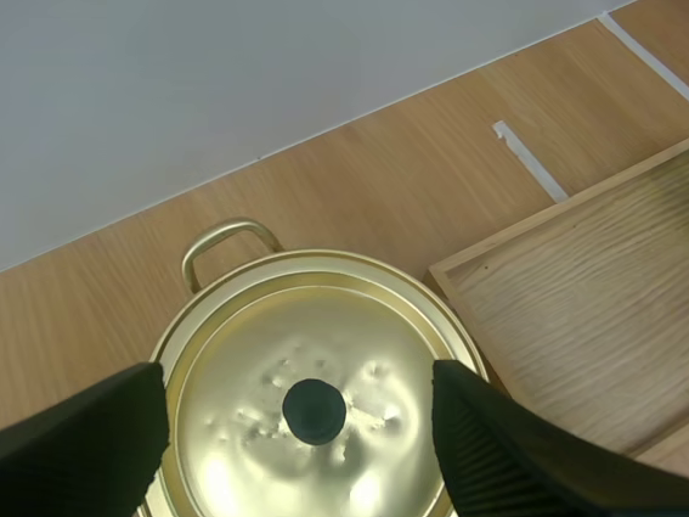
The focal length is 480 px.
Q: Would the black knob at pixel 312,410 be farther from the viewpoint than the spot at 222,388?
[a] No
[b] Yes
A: a
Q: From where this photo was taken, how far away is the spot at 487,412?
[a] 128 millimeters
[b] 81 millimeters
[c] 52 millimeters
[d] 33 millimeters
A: b
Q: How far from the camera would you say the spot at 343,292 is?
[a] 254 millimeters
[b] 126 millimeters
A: a
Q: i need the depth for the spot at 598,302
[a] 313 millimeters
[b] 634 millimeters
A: a
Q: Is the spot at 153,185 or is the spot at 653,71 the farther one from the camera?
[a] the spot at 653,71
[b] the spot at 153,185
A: a
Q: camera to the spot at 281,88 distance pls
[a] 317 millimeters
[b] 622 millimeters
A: a
